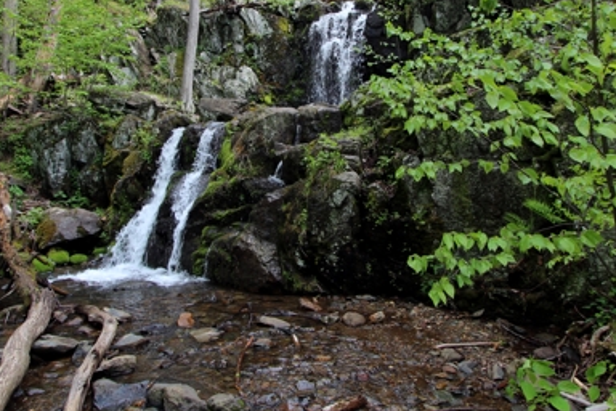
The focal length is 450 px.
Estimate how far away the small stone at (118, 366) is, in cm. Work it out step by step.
Edges: (95, 369), (137, 362)
Actual size ≈ 41.5 cm
Size in the image = √((137 − 95)² + (369 − 362)²) = 43 px
Distance = focal length × actual size / size in the image = 450 × 41.5 / 43 = 434.3 cm
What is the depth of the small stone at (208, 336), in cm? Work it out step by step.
Edges: (191, 336), (222, 332)
Actual size ≈ 38.0 cm
Size in the image = √((222 − 191)² + (336 − 332)²) = 31 px
Distance = focal length × actual size / size in the image = 450 × 38.0 / 31 = 551.6 cm
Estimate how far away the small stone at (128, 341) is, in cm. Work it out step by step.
Edges: (113, 346), (148, 339)
Actual size ≈ 40.8 cm
Size in the image = √((148 − 113)² + (346 − 339)²) = 36 px
Distance = focal length × actual size / size in the image = 450 × 40.8 / 36 = 510.0 cm
